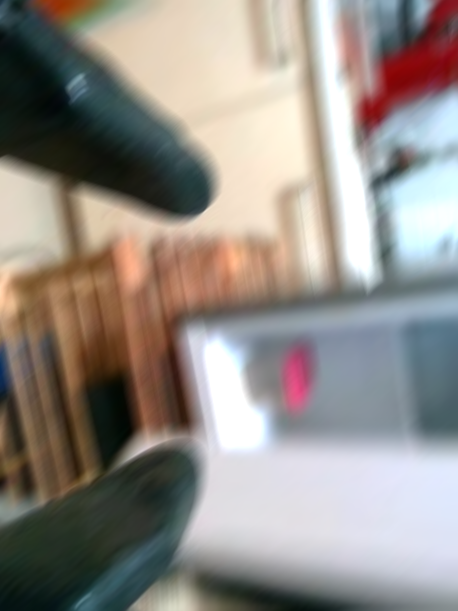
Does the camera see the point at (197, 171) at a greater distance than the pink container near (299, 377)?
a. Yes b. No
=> b
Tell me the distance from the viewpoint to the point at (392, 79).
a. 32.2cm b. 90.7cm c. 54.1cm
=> b
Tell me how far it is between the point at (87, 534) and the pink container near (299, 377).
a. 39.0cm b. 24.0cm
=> a
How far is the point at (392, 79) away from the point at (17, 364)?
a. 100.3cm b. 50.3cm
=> a
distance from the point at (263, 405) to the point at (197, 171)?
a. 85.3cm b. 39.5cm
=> b
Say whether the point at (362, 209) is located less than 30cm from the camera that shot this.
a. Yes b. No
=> b
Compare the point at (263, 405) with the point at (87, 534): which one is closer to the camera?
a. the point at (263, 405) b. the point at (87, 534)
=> b
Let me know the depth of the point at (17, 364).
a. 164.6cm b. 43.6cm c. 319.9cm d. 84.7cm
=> b
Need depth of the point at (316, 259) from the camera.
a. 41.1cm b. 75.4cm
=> b
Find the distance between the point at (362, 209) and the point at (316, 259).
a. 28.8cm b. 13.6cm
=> b
